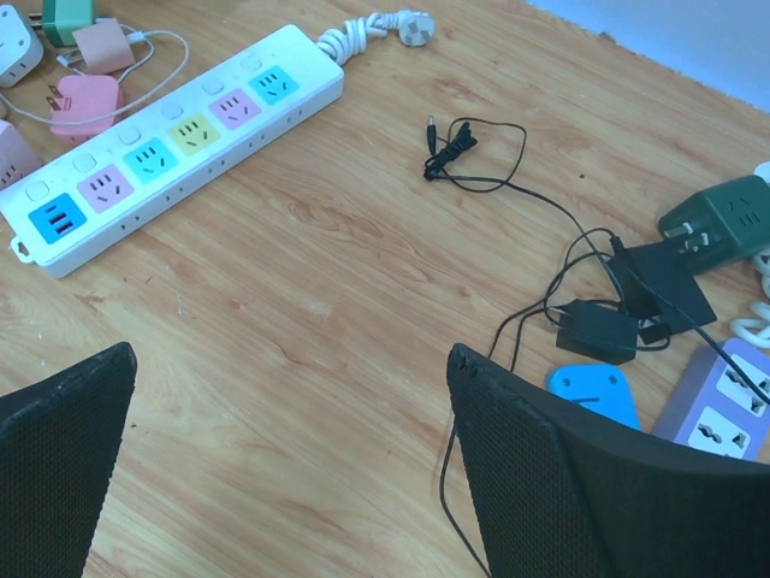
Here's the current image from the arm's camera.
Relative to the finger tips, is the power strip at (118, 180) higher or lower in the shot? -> In the shot, the power strip at (118, 180) appears higher than the finger tips.
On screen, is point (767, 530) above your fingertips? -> No.
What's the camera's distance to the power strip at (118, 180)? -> I'd estimate 41 centimetres.
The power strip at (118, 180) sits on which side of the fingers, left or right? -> Left, no doubt.
